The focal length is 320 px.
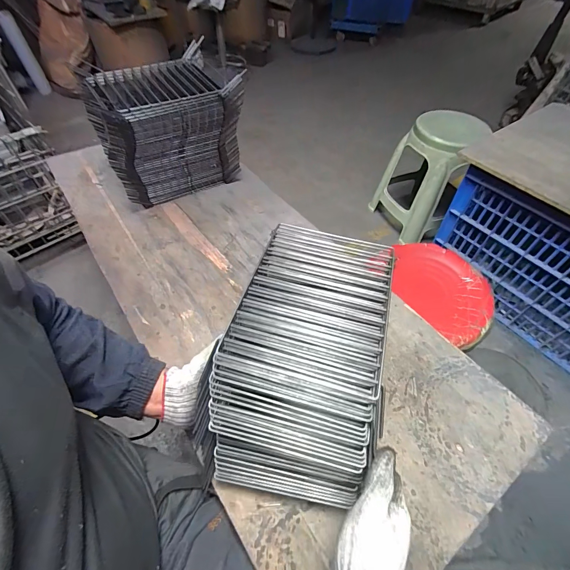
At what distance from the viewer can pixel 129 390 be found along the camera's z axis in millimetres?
408

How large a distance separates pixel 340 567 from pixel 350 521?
38mm

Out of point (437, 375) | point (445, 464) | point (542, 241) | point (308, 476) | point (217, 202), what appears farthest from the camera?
point (542, 241)

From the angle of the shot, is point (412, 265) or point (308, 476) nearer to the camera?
point (308, 476)

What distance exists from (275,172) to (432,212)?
0.823m

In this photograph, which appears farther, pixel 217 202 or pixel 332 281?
pixel 217 202

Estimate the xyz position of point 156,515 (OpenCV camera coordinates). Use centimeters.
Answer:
(-16.1, 28.9, 39.8)

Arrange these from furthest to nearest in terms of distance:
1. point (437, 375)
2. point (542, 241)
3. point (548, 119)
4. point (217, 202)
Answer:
point (548, 119) → point (542, 241) → point (217, 202) → point (437, 375)

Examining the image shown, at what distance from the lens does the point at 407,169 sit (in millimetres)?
1549

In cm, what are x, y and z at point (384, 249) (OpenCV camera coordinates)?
(15.2, -5.4, 48.6)

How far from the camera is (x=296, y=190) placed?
5.645 feet

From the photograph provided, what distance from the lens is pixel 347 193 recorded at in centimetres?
172.5

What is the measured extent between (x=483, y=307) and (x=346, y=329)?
0.575m

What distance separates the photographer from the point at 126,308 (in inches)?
24.36

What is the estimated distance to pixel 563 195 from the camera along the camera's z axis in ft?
2.869

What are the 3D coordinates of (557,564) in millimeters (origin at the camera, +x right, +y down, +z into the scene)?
(650, 667, 759)

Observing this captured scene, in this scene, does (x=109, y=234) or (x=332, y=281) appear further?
(x=109, y=234)

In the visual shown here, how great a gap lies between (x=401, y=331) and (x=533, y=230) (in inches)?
27.93

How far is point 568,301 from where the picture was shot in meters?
0.998

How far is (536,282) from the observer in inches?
41.21

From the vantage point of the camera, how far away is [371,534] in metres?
0.308

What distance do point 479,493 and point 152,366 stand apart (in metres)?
0.483

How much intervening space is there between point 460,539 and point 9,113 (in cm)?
188.7
